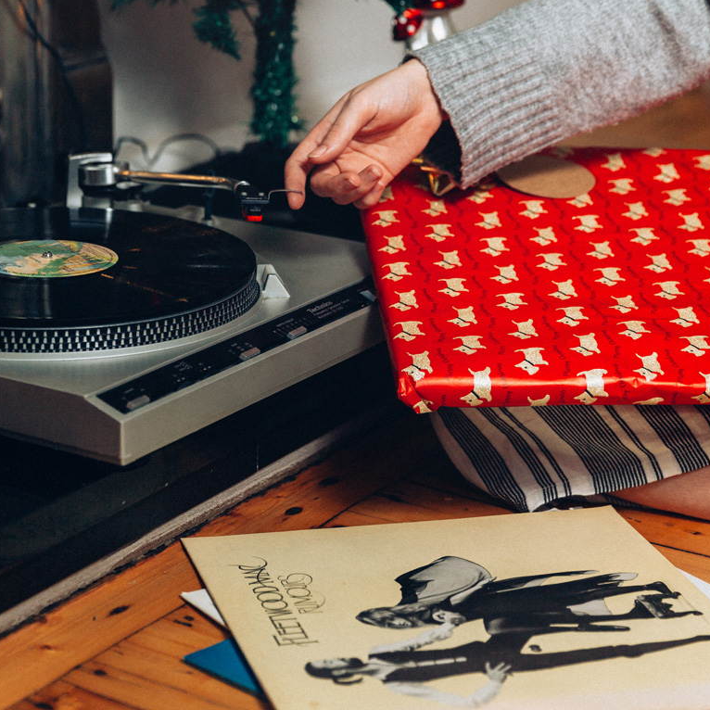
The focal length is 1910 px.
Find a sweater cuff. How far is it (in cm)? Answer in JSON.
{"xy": [491, 99], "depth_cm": 142.2}
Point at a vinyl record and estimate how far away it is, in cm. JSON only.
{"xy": [46, 279], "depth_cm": 128.1}
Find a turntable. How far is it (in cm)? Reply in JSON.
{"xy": [91, 317], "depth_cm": 121.1}
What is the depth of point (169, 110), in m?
2.291
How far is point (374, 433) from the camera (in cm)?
145.5
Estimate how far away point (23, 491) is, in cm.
120.0
